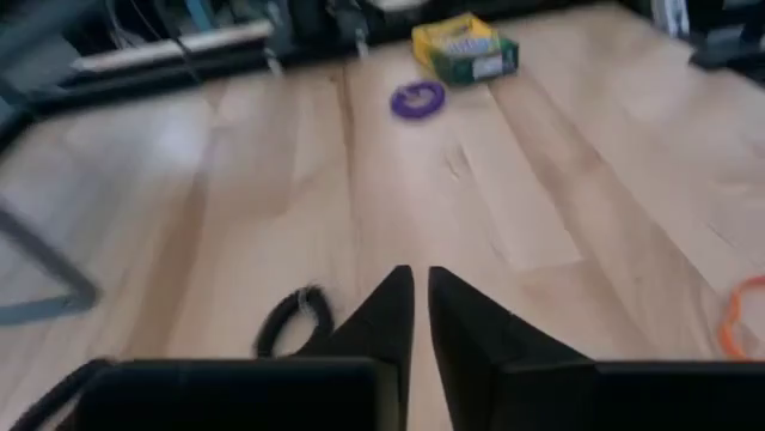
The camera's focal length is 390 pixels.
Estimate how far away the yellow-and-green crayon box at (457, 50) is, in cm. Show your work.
Real size: about 9.0 cm
Opposite edges: (419, 61), (507, 38)
Size in pixels = sqrt((507 - 419)^2 + (61 - 38)^2) = 91 px
Depth = focal length * real size / size in pixels = 390 * 9.0 / 91 = 38.6 cm
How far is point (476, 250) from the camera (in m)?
0.24
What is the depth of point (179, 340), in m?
0.22
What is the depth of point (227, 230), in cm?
28.4
